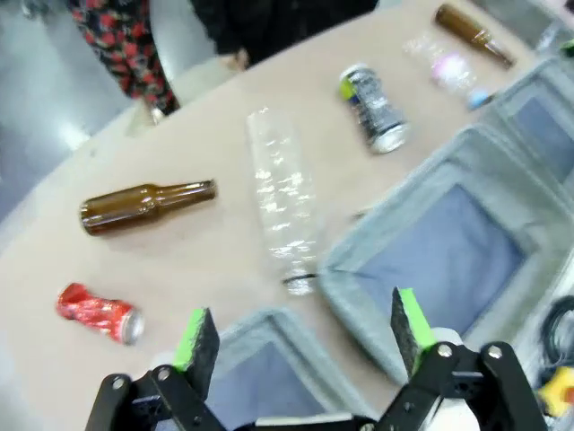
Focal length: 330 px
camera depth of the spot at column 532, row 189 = 0.344m
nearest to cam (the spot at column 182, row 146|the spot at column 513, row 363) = the spot at column 513, row 363
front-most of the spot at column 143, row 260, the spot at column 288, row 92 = the spot at column 143, row 260
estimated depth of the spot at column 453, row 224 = 0.411m
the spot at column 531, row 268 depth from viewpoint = 0.363m
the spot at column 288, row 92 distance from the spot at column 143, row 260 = 0.333m
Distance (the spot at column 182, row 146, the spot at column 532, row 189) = 0.501m
